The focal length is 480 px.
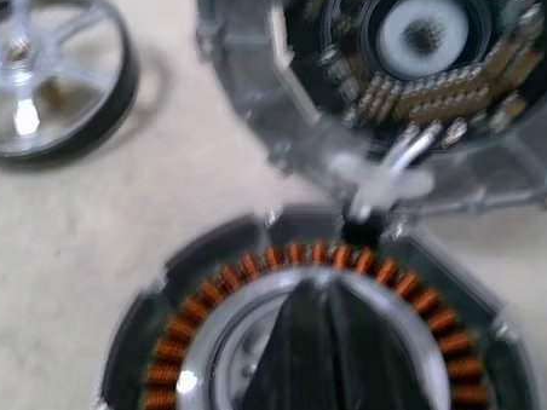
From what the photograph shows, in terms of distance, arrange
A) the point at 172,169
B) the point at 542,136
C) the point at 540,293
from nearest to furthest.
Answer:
the point at 542,136 → the point at 540,293 → the point at 172,169

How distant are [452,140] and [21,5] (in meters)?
0.18

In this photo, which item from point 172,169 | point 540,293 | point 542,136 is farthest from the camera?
point 172,169

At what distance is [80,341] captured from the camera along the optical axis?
139mm

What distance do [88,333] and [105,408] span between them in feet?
0.15

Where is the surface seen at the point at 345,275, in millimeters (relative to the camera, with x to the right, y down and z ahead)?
(19, 18, 121)

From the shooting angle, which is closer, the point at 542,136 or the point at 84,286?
the point at 542,136

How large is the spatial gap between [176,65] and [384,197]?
0.15 meters

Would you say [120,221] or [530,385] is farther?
[120,221]

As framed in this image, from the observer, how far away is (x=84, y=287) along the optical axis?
0.496ft

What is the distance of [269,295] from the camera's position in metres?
0.12

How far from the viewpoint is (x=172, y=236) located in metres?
0.16

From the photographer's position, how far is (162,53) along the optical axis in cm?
23.9

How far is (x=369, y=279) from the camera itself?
0.395ft

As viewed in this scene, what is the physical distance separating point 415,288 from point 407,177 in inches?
1.13

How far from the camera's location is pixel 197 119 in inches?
7.99

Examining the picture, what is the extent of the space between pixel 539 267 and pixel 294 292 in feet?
0.31

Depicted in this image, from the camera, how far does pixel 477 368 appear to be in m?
0.10

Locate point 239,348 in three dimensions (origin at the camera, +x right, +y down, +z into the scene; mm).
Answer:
(-8, 34, 110)

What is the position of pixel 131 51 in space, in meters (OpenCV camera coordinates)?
(-0.056, -0.061, 0.190)

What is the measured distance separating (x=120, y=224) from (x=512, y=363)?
0.418 feet

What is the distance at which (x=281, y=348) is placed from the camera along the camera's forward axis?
0.246 ft

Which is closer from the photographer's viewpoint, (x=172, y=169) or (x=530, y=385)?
(x=530, y=385)
